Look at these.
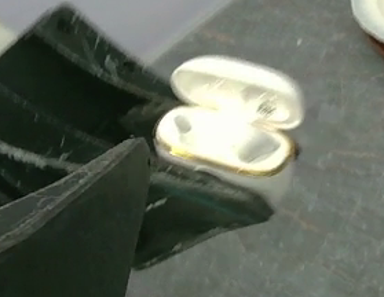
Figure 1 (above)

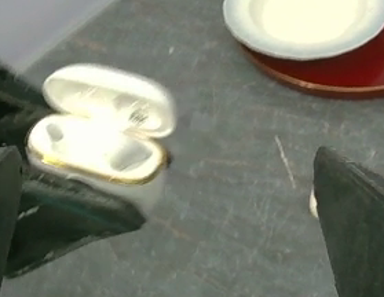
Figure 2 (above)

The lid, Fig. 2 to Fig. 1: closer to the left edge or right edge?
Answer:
Right edge
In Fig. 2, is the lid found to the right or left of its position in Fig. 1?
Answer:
Left
